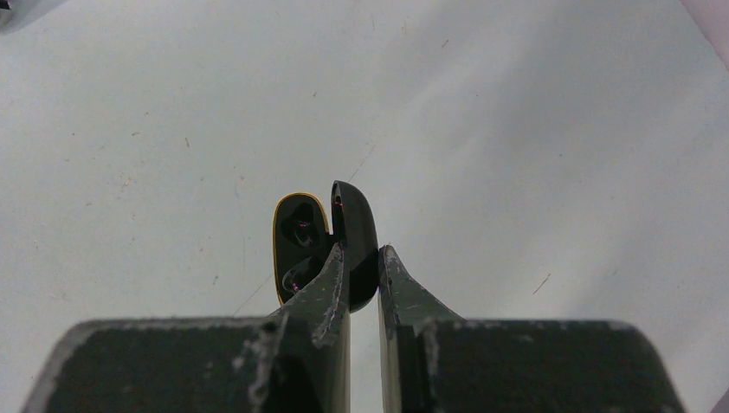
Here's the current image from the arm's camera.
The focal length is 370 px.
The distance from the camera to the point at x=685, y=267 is 38.2 cm.
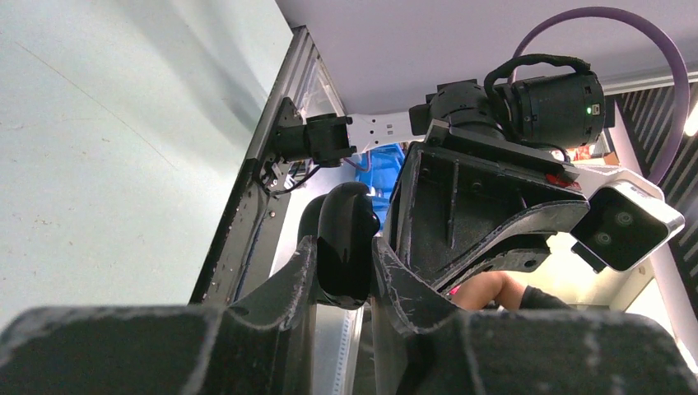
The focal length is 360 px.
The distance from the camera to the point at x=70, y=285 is 32.3 cm.
